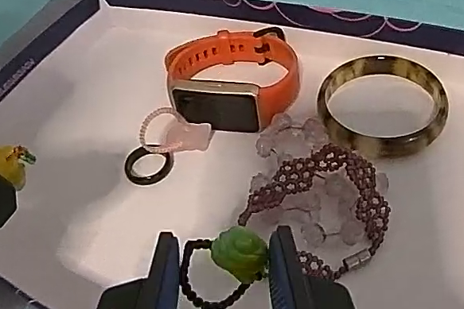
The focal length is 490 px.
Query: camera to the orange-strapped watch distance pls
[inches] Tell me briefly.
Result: It's about 8.6 in away.
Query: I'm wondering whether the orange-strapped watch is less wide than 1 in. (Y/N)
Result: N
